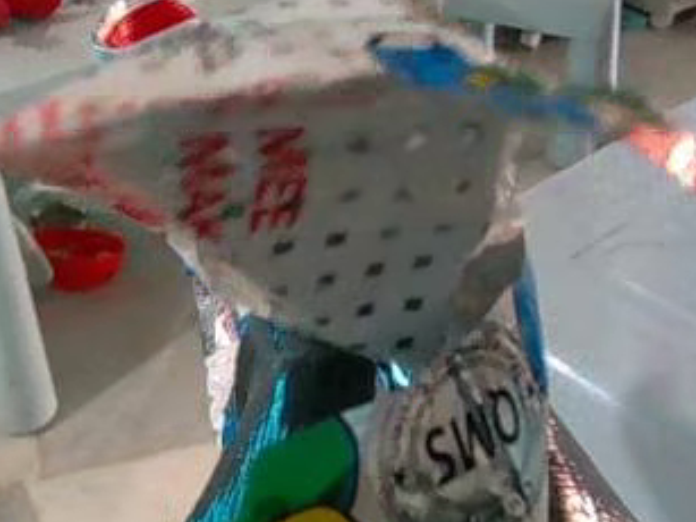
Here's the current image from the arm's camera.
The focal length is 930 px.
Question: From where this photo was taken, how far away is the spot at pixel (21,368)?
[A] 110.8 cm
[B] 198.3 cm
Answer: [A]

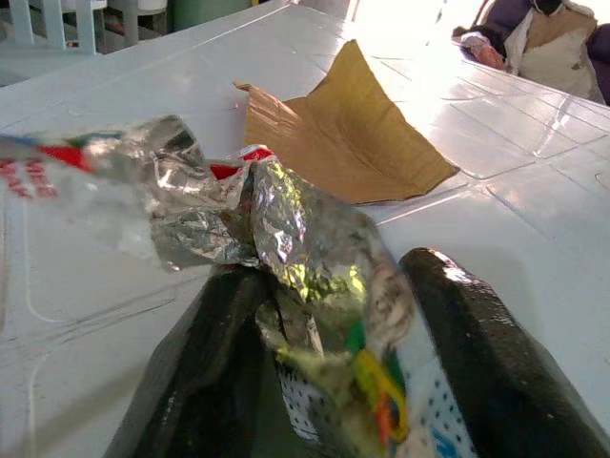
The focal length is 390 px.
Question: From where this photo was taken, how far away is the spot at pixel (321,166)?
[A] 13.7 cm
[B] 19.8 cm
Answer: [B]

